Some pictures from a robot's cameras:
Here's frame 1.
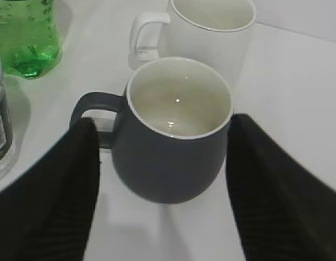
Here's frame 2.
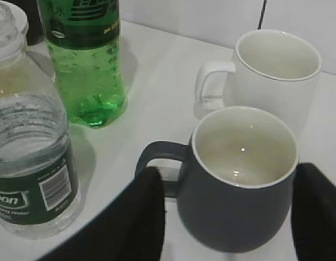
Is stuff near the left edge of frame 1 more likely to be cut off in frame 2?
no
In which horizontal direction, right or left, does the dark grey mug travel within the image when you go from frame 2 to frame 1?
left
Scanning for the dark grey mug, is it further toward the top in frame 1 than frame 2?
yes
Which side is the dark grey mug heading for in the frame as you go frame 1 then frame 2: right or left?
right
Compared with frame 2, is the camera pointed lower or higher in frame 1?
lower
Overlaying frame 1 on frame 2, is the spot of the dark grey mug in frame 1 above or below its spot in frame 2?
above
